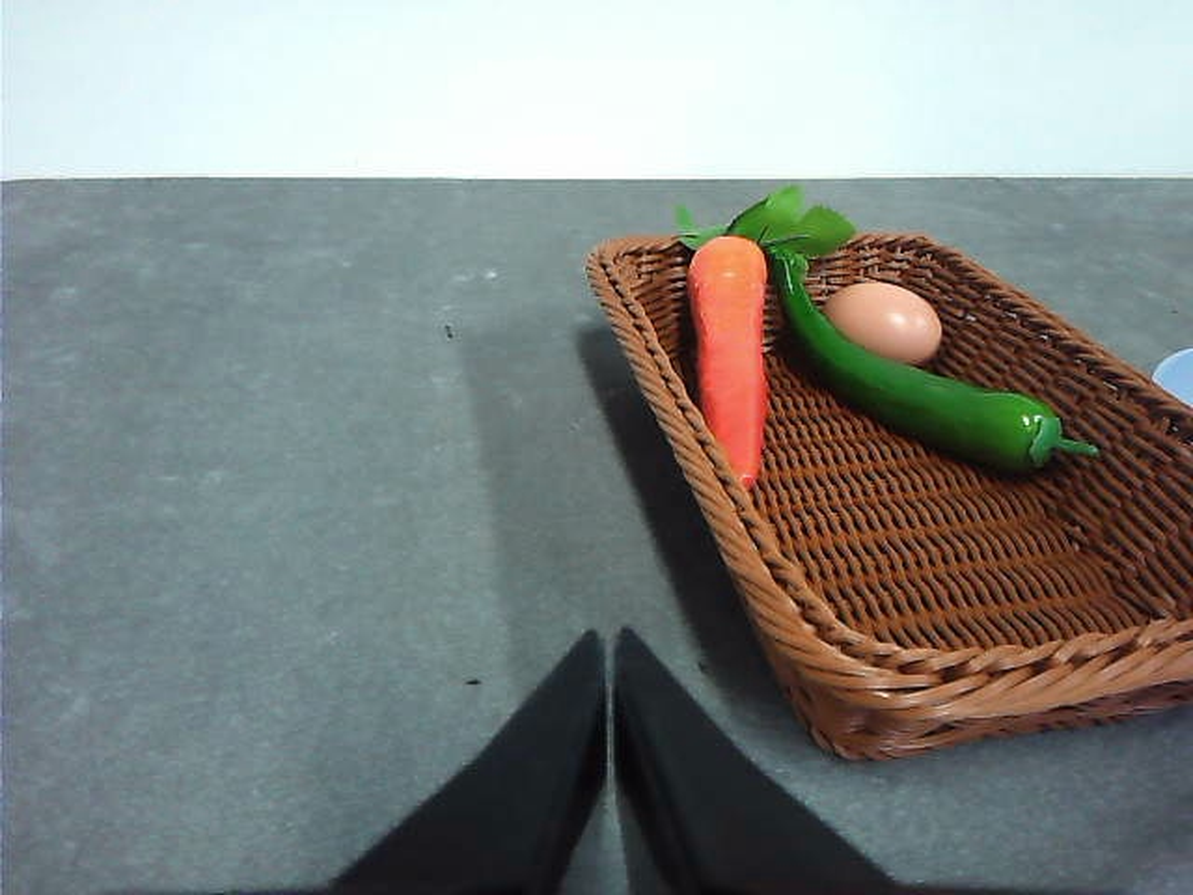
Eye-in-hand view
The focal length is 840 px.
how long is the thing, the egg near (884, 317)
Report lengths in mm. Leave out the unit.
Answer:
57
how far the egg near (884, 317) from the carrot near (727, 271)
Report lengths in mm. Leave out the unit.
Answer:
85
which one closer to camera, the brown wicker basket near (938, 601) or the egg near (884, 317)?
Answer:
brown wicker basket
